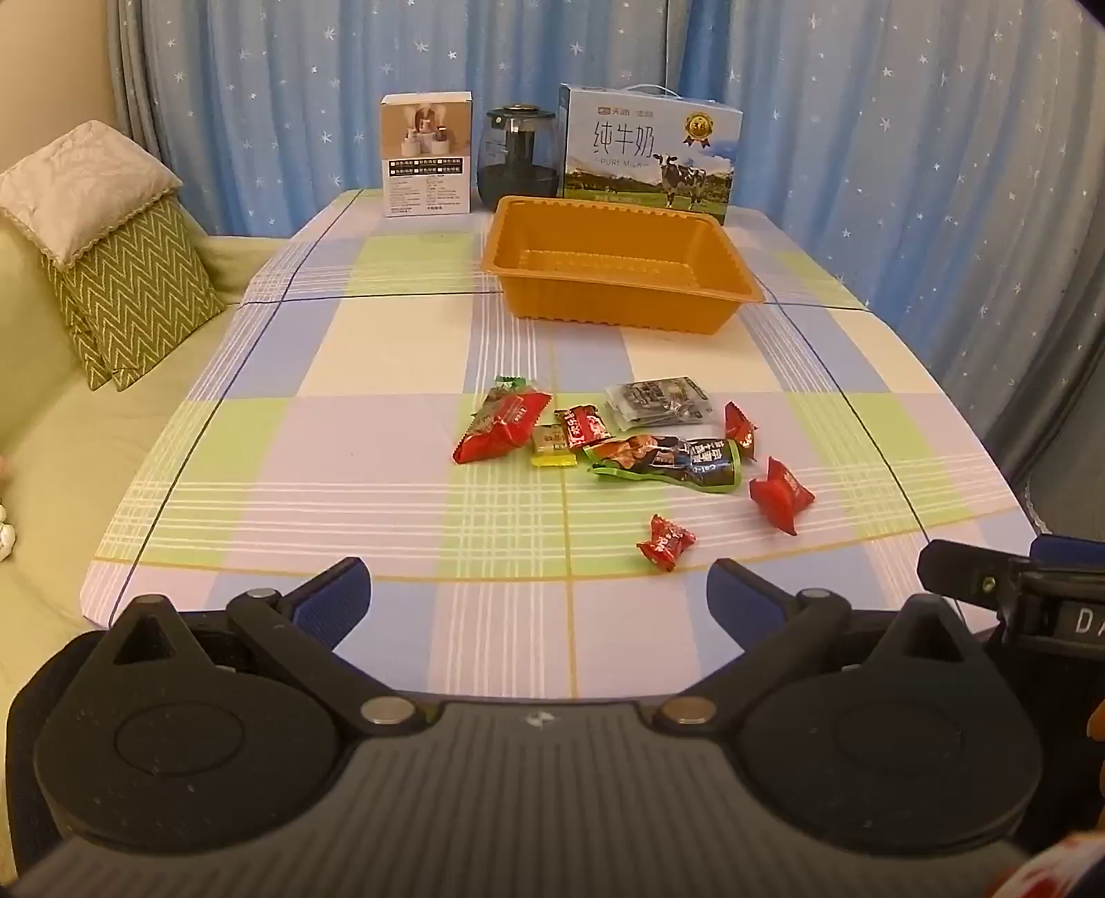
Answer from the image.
> A rope from the camera is just long enough to reach the red pillow candy at [781, 494]. Would it reach the dark jar too?
No.
> Moving the checked cloth at [346, 484] the greatest distance sideways to touch a side border, which border, right or left, would it touch?
Right.
> If detections are sorted by top-left-origin y in descending order, which comes first, the dark jar or the green-and-dark packet at [667, 463]?
The green-and-dark packet.
